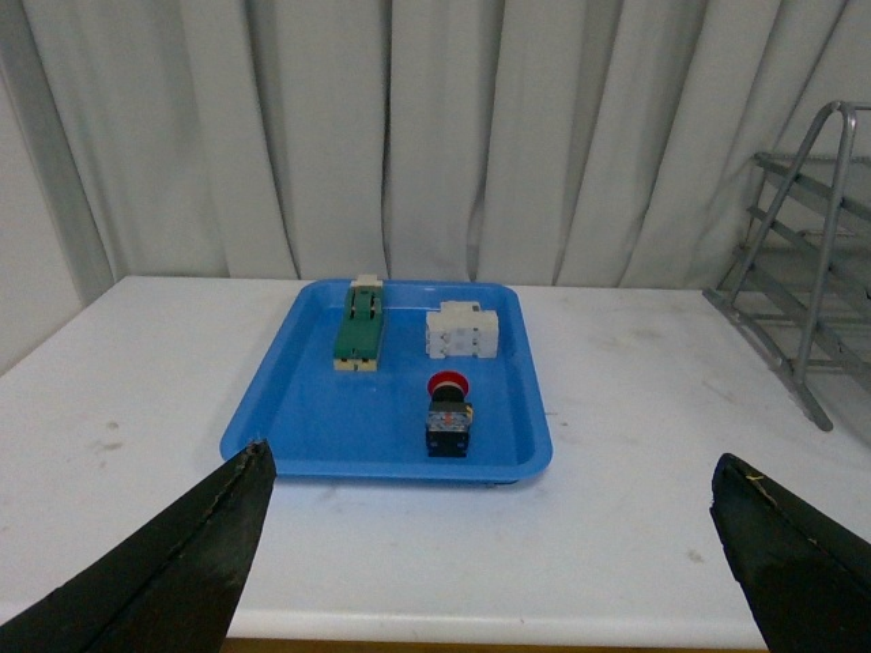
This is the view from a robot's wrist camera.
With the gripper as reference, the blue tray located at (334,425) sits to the left.
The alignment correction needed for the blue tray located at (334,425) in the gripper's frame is 3.9 inches left and 9.6 inches down.
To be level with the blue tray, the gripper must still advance 12.0 inches.
